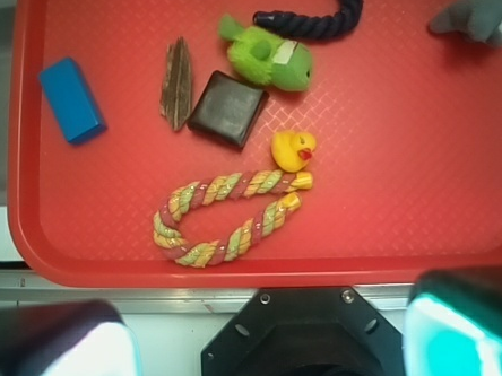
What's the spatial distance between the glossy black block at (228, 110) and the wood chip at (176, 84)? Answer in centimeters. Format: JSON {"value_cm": 4.9}
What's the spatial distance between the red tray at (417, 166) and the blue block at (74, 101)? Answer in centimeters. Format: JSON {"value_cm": 26.1}
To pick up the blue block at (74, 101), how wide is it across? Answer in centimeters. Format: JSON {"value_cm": 3.2}
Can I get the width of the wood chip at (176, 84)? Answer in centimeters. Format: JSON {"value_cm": 2.3}
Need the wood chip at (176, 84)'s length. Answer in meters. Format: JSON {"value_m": 0.069}
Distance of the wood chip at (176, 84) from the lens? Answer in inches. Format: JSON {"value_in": 10.9}
